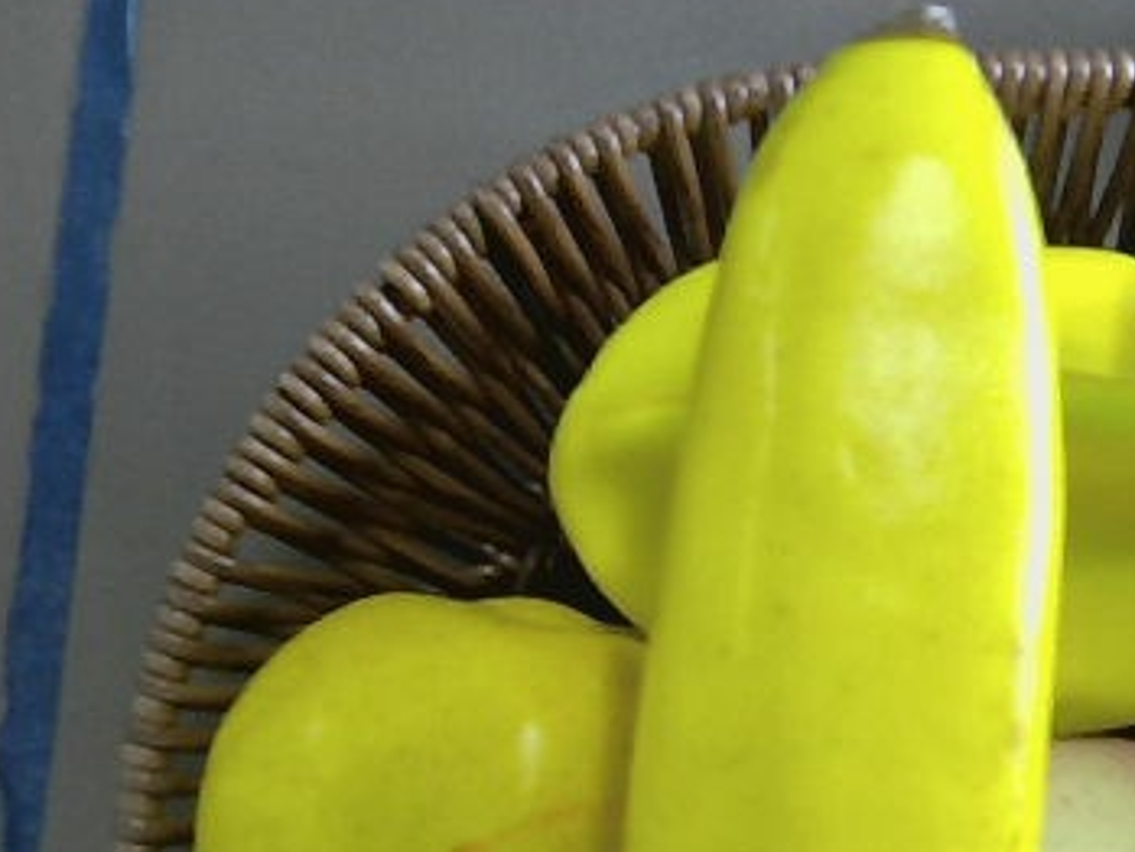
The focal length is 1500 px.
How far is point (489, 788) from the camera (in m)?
0.168
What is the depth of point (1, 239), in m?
0.253
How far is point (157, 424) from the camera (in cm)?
25.3
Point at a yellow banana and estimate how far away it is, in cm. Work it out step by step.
Position in the image: (843, 694)
Edges: (648, 660), (1047, 691)
Size in pixels = sqrt((1047 - 648)^2 + (691 - 660)^2) = 400 px
True size: about 3.9 cm
Distance = focal length * true size / size in pixels = 1500 * 3.9 / 400 = 14.6 cm
